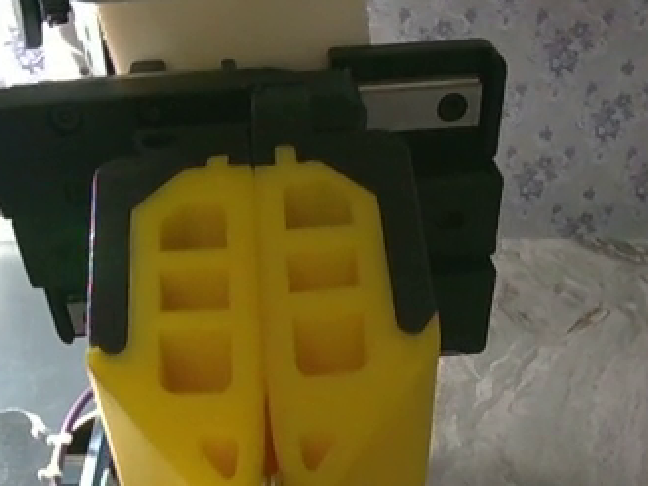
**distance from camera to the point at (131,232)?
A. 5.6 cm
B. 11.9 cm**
B

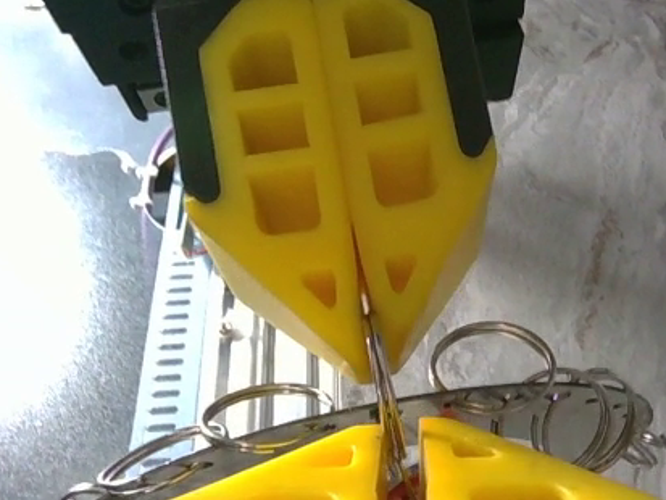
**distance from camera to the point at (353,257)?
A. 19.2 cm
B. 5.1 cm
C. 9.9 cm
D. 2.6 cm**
C

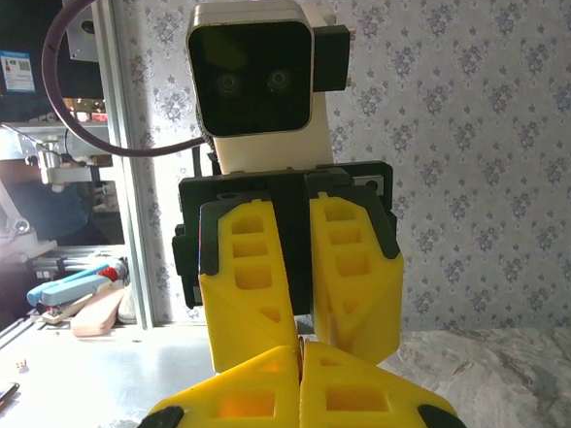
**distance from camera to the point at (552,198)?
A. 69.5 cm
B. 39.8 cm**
A

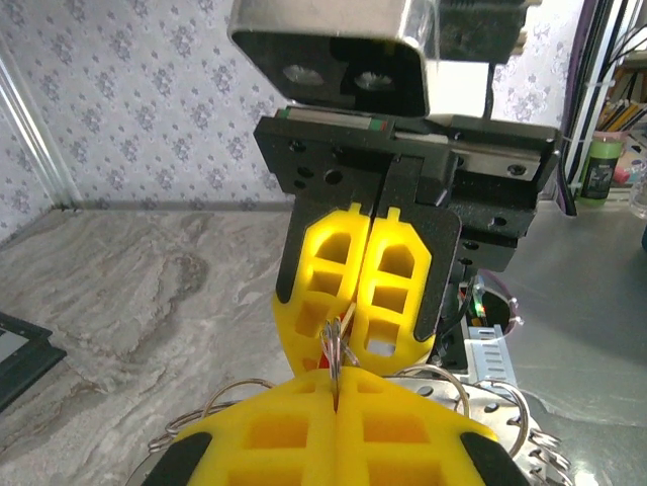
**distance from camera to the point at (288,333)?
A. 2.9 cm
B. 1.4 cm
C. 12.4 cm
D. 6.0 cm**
C

